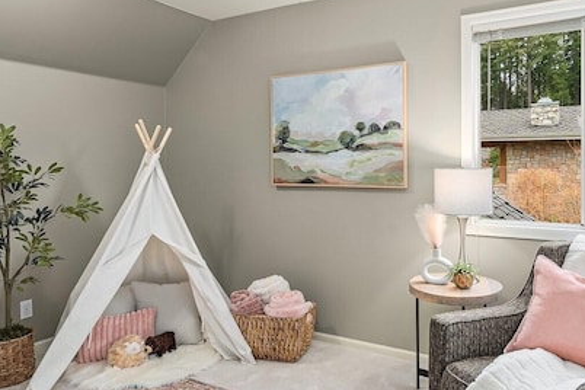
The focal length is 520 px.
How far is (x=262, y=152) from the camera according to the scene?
4153 millimetres

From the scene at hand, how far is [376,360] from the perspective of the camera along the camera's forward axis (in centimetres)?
341

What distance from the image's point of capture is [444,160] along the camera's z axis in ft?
10.6

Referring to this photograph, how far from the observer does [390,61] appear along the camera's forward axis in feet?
11.4

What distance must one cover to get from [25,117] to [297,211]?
6.45 ft

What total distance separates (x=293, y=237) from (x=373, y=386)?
137cm

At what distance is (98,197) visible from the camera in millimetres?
4268

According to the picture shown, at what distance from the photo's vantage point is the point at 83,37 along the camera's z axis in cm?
388

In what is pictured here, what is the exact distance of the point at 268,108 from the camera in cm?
410

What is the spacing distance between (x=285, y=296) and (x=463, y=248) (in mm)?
1223

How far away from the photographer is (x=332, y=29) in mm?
3736

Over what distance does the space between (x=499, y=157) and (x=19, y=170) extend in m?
2.94

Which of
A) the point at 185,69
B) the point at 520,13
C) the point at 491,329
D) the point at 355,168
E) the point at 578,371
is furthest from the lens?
the point at 185,69

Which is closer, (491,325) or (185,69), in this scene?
(491,325)

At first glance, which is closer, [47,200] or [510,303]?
[510,303]

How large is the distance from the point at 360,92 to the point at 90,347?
243cm

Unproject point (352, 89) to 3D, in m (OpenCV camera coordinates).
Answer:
(0.43, -0.73, 3.61)

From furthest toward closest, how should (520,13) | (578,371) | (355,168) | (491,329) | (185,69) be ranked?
(185,69)
(355,168)
(520,13)
(491,329)
(578,371)

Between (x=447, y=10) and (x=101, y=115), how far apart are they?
271cm

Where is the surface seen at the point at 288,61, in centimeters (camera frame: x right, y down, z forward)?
(-1, -99, 398)

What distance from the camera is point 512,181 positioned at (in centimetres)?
308

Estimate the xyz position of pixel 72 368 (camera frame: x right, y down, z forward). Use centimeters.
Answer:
(-137, 110, 336)

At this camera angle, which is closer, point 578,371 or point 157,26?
point 578,371
